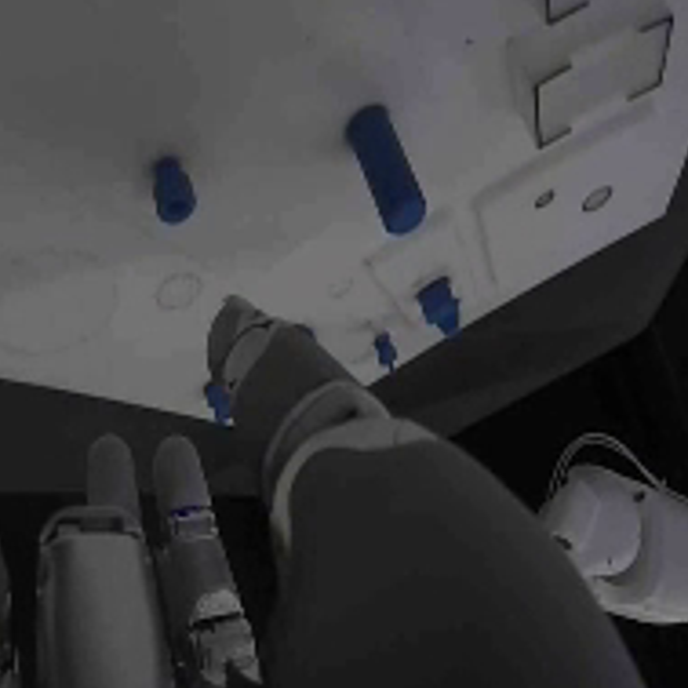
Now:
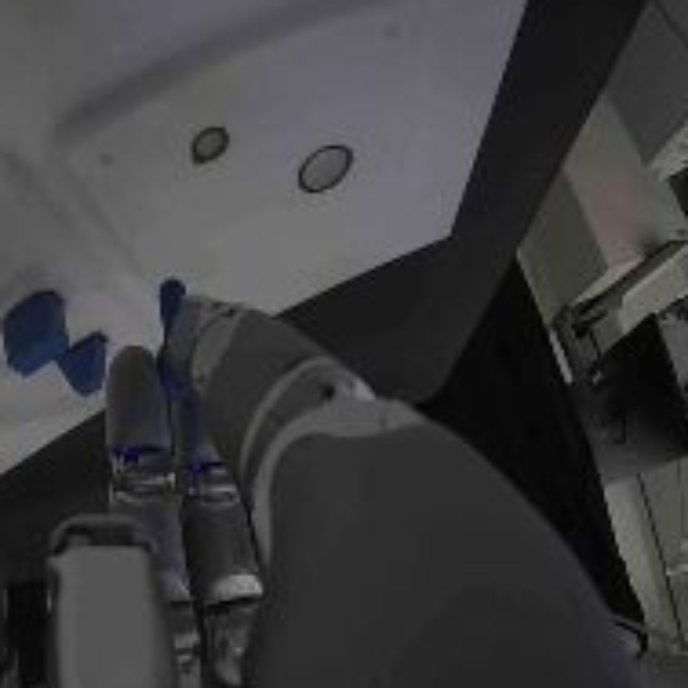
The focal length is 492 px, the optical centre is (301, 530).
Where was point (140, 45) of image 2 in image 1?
[528, 158]
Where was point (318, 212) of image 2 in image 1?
[588, 221]
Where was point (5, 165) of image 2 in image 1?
[452, 212]
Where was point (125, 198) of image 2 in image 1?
[497, 225]
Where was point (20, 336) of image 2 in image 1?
[432, 302]
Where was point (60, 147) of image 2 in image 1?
[479, 203]
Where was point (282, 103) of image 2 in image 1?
[582, 173]
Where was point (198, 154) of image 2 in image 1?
[538, 202]
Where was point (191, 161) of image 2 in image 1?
[533, 205]
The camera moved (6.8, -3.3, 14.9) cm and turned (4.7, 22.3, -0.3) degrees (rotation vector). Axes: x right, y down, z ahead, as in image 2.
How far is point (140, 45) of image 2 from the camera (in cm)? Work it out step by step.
Same point in image 1: (528, 158)
Lens distortion: too large to triangulate
Estimated depth ≈ 9.9 cm
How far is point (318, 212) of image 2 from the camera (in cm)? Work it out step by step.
Same point in image 1: (588, 221)
Lens distortion: too large to triangulate
Estimated depth ≈ 20.0 cm
